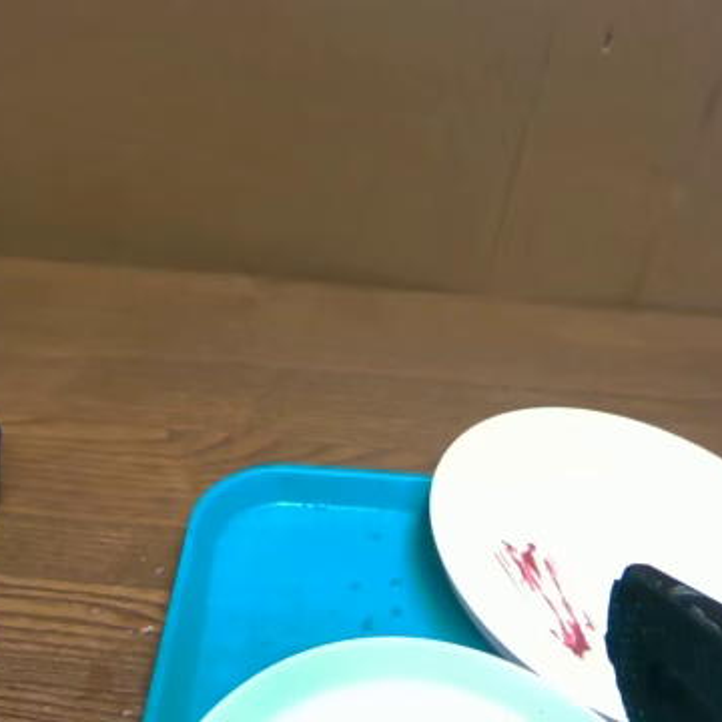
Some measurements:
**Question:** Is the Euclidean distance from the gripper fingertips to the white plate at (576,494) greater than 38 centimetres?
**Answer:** No

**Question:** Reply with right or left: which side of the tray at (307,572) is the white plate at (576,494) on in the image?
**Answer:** right

